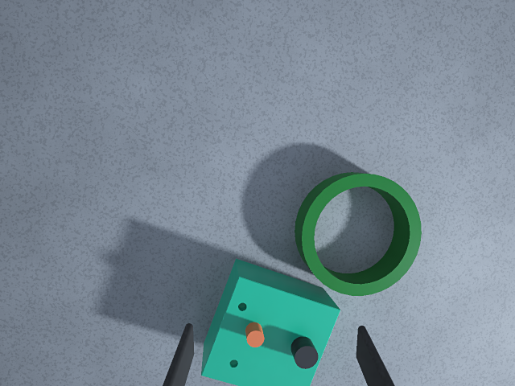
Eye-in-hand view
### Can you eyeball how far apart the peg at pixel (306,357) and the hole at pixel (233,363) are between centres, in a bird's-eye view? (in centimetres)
5.0 centimetres

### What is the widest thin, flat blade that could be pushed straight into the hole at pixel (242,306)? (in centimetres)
0.6 centimetres

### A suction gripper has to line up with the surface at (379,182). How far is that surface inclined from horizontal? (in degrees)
0 deg

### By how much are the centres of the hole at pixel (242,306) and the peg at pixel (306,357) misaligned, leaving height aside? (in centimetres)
5.3 centimetres

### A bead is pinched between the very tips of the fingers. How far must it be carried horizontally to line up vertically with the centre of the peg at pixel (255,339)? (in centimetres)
3.5 centimetres

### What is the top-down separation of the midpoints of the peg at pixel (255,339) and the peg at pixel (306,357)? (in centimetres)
3.8 centimetres

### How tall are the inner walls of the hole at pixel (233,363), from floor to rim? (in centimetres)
0.3 centimetres

